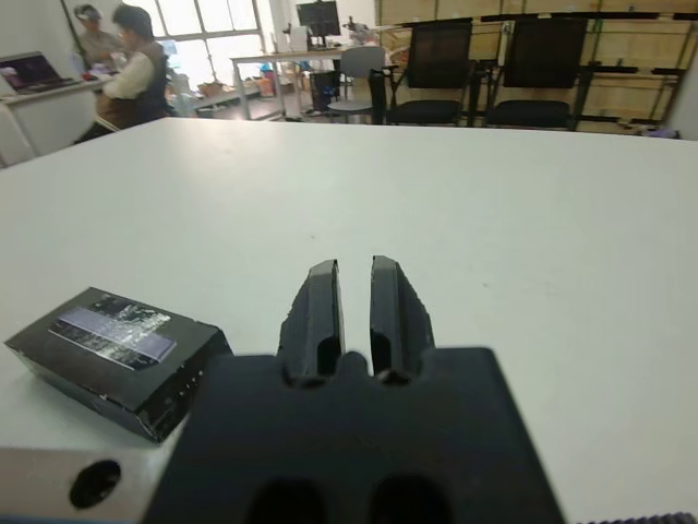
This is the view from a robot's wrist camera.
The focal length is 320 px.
Operator: Determine whether point (255, 229) is located at a distance greater than 200 mm from the camera. Yes or no?
Robot: Yes
Operator: Measure point (585, 294) to point (420, 20), straight line.
Robot: Close to 2901 mm.
Operator: Which of point (585, 294) or point (420, 20) is the shorter distance from the camera?
Robot: It's point (585, 294).
Operator: I want to know how far point (32, 354) is from the camera.
Robot: I'd estimate 168 mm.
Operator: Say the depth of point (148, 396).
Robot: I'd say 143 mm.
Operator: Can you tell me which is farther away, point (625, 49) or point (587, 164)?
Robot: It's point (625, 49).
Operator: Estimate how far point (587, 164) lies from point (625, 49) in the physical scene.
Robot: roughly 2231 mm
